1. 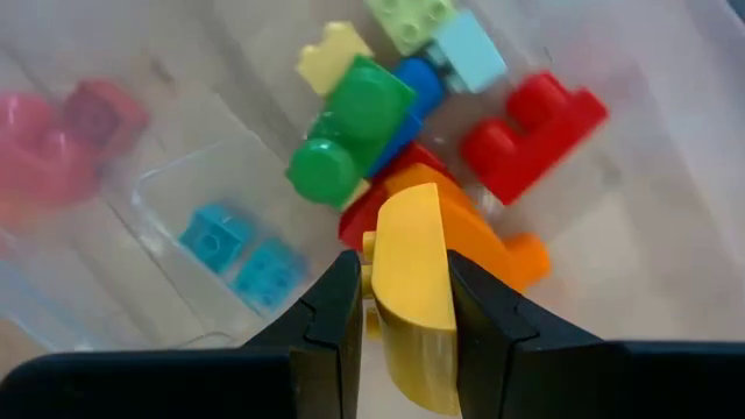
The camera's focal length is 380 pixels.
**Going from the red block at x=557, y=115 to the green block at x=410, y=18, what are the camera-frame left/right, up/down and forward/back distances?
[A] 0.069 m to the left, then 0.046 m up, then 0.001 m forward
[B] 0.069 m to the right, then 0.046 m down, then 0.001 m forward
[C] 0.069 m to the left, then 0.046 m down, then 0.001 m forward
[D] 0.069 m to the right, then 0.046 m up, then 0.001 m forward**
A

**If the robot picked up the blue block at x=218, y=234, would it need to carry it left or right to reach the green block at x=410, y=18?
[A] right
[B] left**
A

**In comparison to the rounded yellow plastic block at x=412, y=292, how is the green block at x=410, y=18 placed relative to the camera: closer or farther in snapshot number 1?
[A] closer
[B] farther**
B

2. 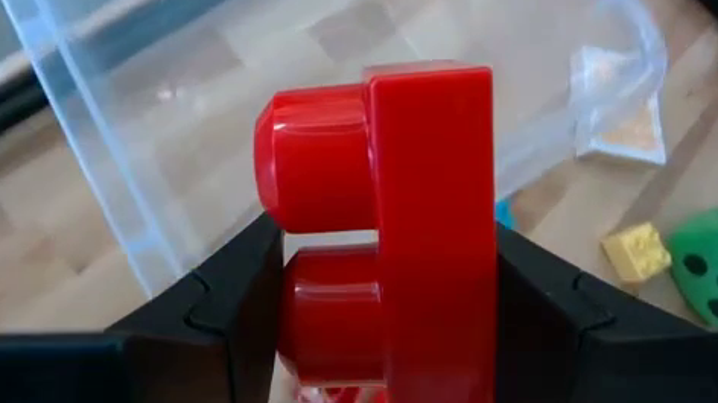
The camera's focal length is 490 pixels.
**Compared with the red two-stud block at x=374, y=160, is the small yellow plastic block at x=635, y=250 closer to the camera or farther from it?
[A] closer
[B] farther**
B

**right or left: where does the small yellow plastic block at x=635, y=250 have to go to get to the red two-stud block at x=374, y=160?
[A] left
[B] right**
A

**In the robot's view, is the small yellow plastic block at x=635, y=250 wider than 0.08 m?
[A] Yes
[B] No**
B

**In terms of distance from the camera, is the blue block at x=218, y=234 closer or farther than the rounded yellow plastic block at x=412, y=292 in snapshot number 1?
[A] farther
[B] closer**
A

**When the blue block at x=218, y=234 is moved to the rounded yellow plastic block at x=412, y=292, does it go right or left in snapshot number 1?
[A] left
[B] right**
B

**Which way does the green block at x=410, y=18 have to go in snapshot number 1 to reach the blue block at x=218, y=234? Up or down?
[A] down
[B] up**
A

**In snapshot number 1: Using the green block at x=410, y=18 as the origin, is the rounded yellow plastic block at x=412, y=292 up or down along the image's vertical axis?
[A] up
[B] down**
B

